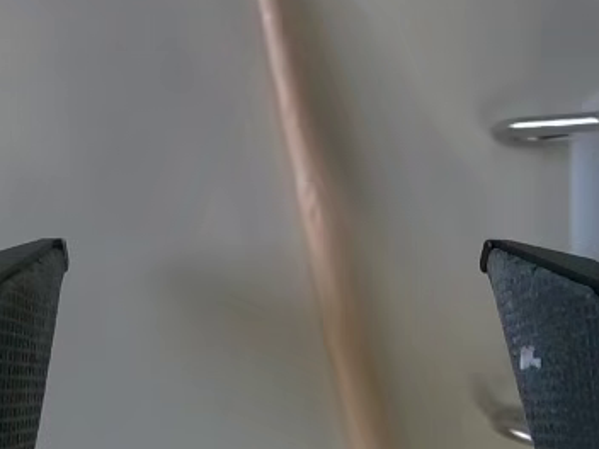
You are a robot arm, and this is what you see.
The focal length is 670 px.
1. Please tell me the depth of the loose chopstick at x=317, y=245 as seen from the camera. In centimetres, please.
Around 12.7 centimetres.
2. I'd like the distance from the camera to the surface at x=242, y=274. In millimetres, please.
Close to 123 millimetres.
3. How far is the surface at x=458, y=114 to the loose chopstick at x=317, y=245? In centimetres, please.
Straight line: 4.1 centimetres.
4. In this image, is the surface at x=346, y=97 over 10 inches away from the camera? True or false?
False.
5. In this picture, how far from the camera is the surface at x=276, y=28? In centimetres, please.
The depth is 13.2 centimetres.
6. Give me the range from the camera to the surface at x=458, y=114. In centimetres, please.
14.0 centimetres, roughly.
